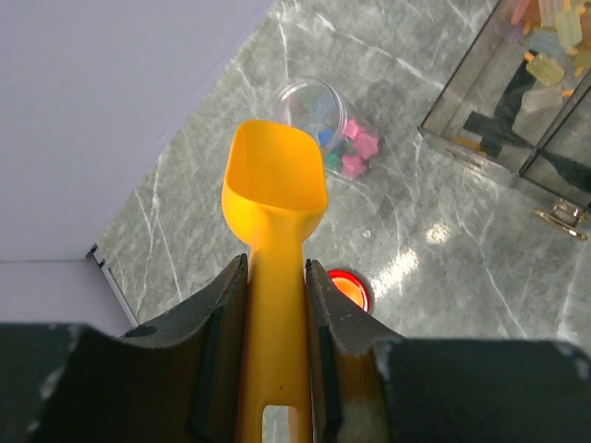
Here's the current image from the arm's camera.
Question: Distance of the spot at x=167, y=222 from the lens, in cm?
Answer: About 48.3 centimeters.

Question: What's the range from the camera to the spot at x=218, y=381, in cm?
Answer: 8.0 centimeters, roughly.

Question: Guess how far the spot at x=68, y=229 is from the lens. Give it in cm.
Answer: It's 51.0 centimeters away.

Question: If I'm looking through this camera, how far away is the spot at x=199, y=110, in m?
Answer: That's 0.465 meters.

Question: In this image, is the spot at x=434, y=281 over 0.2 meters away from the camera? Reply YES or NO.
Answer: YES

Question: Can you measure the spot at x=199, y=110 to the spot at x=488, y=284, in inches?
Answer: I get 15.1 inches.

